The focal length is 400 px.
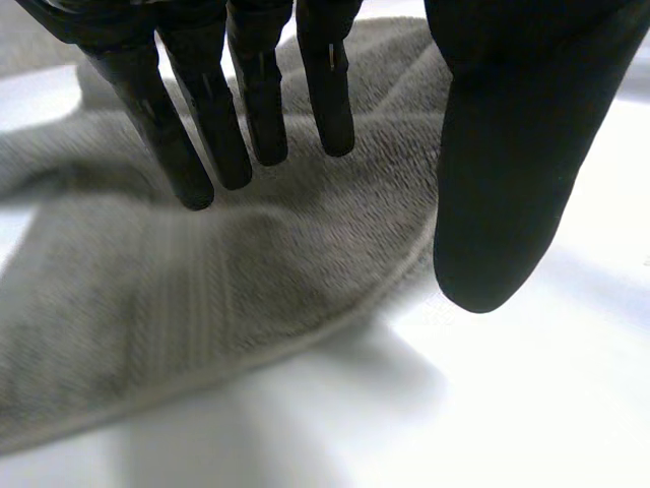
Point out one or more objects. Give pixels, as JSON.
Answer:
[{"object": "hem", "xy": [334, 317]}]

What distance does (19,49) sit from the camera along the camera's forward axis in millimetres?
548
